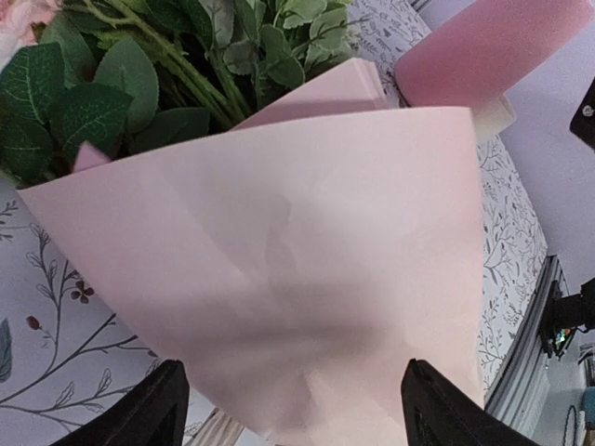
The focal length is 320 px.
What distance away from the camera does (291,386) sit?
0.112m

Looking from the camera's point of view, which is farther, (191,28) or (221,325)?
(191,28)

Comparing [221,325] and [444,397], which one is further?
[221,325]

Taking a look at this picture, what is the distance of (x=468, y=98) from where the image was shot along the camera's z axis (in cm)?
32.8

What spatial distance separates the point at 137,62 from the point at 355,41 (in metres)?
0.333

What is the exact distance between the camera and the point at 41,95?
0.332ft

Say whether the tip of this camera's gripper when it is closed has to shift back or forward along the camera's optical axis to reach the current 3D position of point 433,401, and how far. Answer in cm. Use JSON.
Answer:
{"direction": "back", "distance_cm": 2.4}

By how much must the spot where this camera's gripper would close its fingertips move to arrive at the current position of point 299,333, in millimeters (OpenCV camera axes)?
(1, -13, 10)

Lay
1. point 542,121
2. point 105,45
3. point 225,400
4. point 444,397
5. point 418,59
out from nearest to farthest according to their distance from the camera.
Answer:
point 444,397 < point 225,400 < point 105,45 < point 418,59 < point 542,121

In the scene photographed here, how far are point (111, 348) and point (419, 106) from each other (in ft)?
1.301

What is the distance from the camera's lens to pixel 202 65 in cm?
14.5

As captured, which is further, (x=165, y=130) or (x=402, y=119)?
(x=165, y=130)

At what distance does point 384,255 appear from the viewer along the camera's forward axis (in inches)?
3.93

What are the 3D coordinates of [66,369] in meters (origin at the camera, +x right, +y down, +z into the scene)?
(-0.114, 0.075, 0.118)

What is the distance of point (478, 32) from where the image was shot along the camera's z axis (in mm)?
271

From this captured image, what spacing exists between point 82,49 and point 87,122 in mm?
62

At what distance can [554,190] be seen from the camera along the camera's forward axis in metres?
0.562

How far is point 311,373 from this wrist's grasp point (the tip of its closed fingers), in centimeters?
2.0

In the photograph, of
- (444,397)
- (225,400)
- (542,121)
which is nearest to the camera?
(444,397)

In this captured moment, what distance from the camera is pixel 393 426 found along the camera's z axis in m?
0.130

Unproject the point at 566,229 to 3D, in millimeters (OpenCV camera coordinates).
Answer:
(642, 24, 557)

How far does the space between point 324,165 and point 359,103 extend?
0.043 metres

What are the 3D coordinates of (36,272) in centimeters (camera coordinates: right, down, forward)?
(-13.4, 2.8, 12.6)

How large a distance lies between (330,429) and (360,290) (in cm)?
7.5

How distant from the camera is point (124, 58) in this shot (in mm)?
131

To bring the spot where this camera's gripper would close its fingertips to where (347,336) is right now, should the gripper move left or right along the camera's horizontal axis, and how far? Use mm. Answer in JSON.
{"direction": "right", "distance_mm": 19}

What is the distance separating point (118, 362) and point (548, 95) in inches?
32.92
